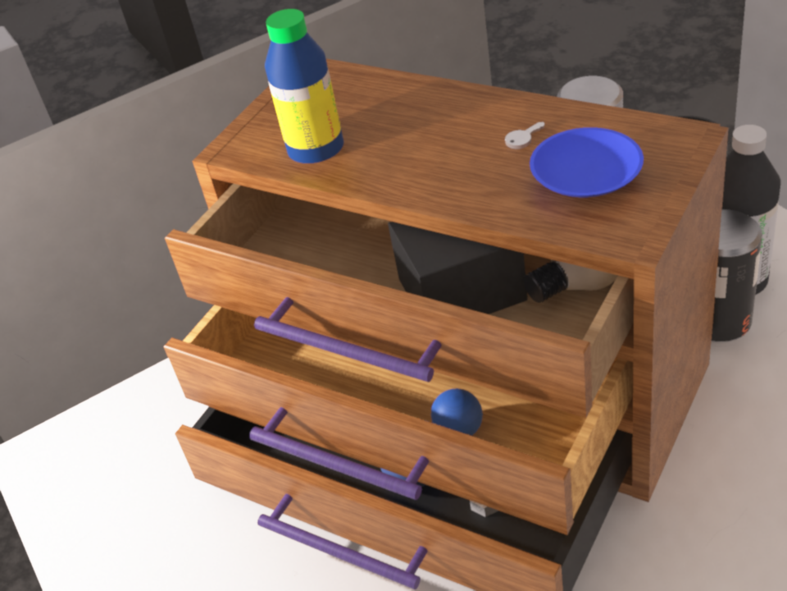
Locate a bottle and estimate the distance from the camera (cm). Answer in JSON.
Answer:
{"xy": [302, 89], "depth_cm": 85.0}

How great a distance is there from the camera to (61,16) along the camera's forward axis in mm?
3345

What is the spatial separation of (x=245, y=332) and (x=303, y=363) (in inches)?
2.83

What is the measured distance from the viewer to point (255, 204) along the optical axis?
0.969 meters

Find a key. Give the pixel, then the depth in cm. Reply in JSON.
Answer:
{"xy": [522, 136], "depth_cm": 87.6}

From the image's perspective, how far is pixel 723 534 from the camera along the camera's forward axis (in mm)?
901

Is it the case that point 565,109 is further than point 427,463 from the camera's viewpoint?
Yes

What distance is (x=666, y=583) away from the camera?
876mm

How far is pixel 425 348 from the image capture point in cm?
80.8

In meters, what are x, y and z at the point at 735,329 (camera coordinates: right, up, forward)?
(0.334, -0.033, 1.040)

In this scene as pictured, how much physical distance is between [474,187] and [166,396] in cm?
44.8

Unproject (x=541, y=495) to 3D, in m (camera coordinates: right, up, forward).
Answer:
(0.109, -0.147, 0.783)

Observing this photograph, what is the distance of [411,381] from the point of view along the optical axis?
0.936 metres

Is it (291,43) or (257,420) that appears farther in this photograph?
(257,420)

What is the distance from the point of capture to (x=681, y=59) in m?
2.661

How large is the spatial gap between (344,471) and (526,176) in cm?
27.2

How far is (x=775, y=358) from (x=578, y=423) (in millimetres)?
272

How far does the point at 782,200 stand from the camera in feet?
4.860

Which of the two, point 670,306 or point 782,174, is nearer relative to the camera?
point 670,306
